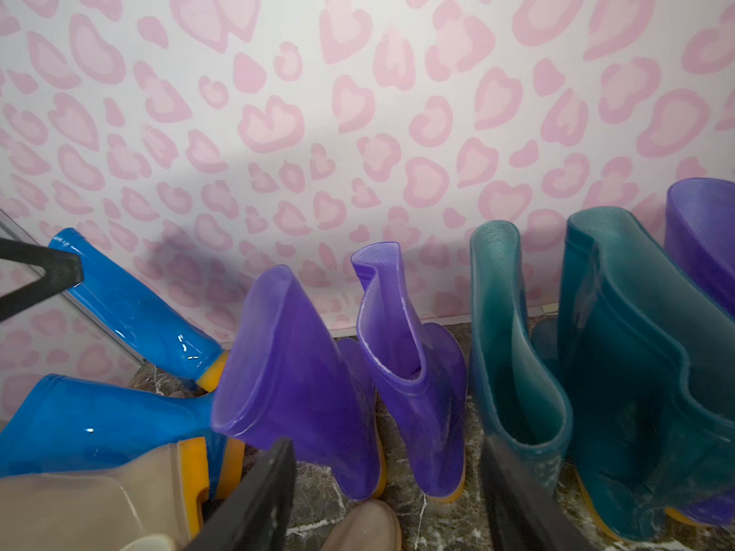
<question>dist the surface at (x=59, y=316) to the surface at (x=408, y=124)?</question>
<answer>around 82.4cm</answer>
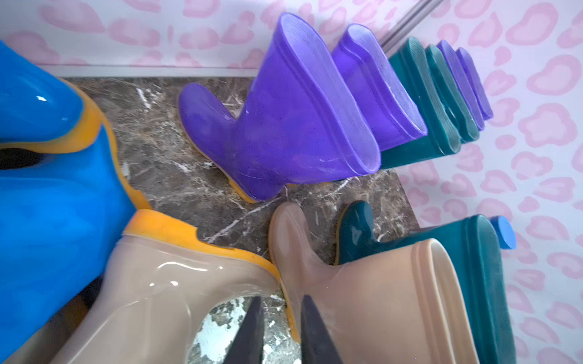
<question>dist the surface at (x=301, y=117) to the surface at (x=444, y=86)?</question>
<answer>around 28.4cm</answer>
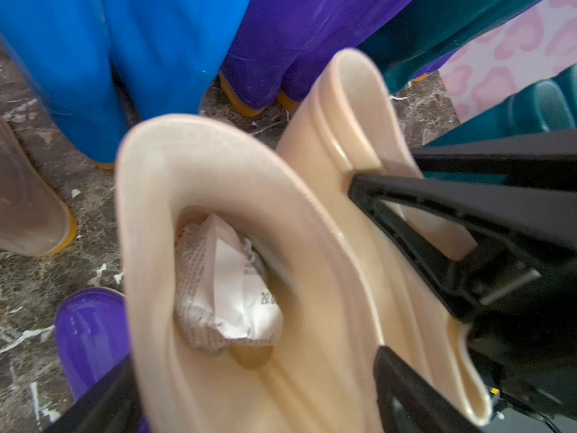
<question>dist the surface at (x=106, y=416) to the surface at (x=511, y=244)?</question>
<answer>around 13.3cm</answer>
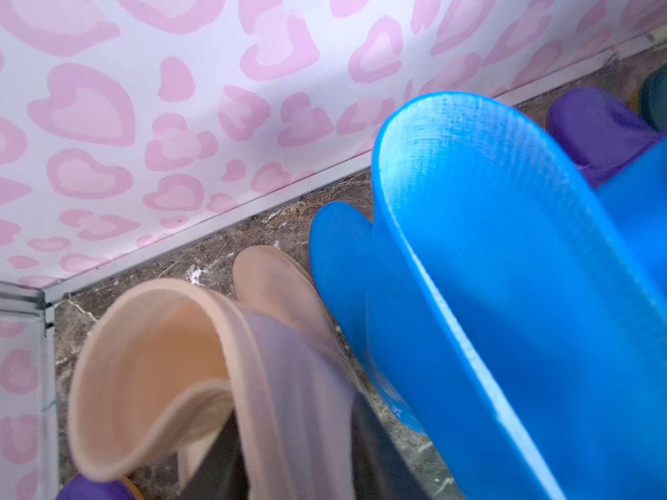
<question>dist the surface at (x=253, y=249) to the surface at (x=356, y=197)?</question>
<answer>around 15.0cm</answer>
